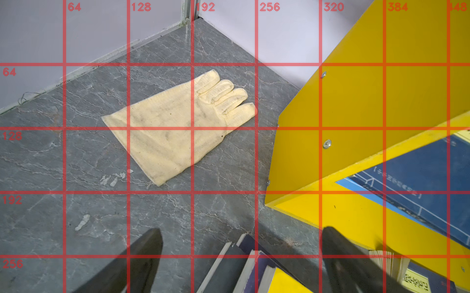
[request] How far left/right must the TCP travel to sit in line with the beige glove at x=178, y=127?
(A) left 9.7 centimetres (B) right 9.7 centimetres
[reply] A
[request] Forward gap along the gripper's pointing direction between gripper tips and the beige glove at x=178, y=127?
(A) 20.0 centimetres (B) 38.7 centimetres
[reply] A
